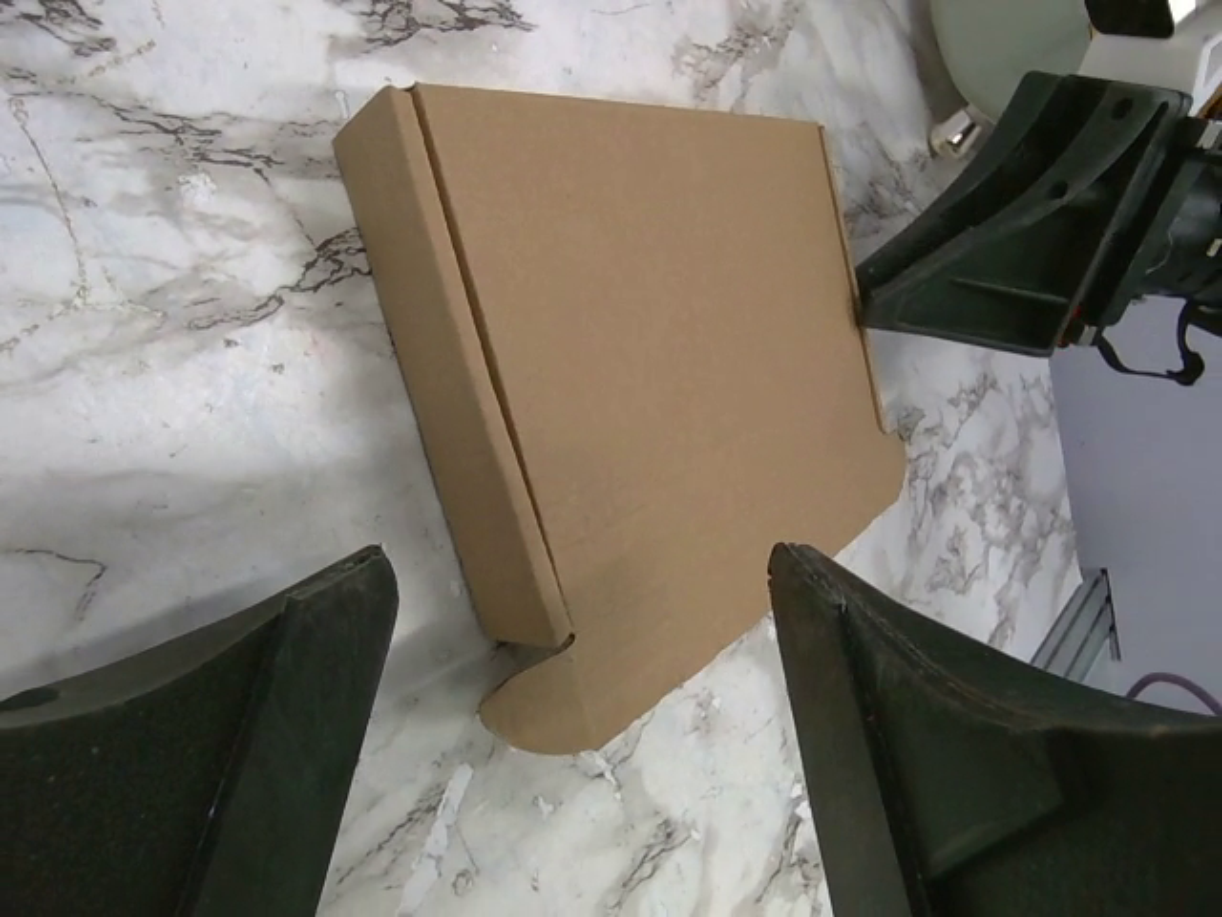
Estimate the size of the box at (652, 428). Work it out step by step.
Real size: about 15.7 cm
Opposite edges: (567, 97), (711, 656)
Size in the image = sqrt((711 - 567)^2 + (656 - 97)^2) = 577 px
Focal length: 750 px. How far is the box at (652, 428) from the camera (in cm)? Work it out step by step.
Depth = focal length * real size / size in the image = 750 * 15.7 / 577 = 20.4 cm
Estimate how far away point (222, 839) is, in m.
0.08
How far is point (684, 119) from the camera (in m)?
0.23
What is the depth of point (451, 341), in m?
0.17
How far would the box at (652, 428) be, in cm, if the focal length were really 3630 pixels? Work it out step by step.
Depth = focal length * real size / size in the image = 3630 * 15.7 / 577 = 98.8 cm
